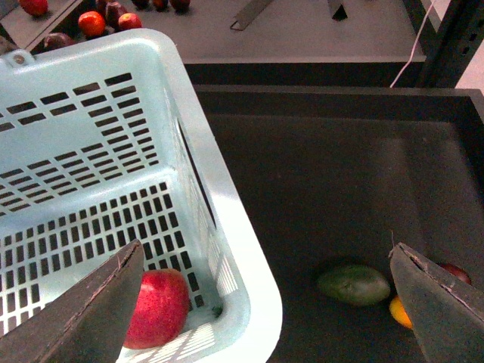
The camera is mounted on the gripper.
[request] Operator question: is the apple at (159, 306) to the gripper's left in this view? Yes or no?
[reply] Yes
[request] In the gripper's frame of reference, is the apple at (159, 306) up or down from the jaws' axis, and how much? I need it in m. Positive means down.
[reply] 0.166
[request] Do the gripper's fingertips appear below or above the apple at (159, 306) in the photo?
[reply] Above
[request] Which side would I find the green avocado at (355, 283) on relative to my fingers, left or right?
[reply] right
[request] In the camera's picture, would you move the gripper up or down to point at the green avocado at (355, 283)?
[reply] down
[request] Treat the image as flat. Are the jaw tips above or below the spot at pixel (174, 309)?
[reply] Above
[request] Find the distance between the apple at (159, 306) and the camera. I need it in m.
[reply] 0.277
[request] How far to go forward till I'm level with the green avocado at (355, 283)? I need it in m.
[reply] 0.223
